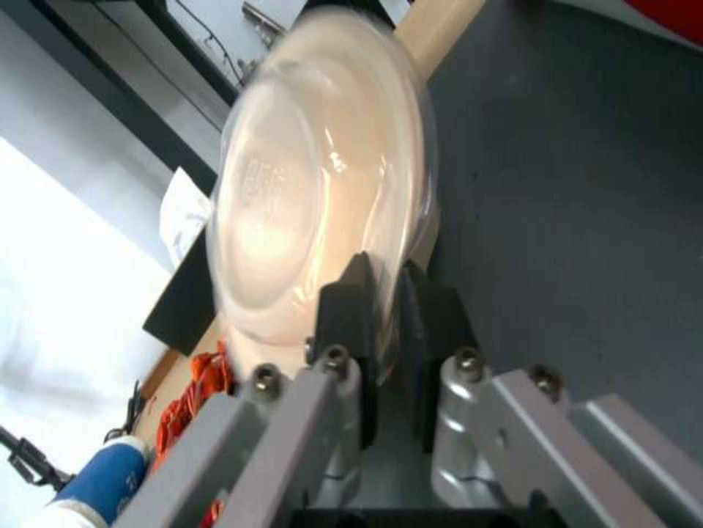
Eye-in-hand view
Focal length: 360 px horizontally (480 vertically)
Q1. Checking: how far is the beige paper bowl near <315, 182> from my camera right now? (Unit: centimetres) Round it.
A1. 16 cm

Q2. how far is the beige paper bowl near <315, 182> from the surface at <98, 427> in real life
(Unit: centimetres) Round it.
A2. 88 cm

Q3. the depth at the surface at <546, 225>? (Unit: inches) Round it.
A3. 6 in

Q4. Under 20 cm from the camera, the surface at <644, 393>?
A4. yes

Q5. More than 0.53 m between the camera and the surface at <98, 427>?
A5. yes

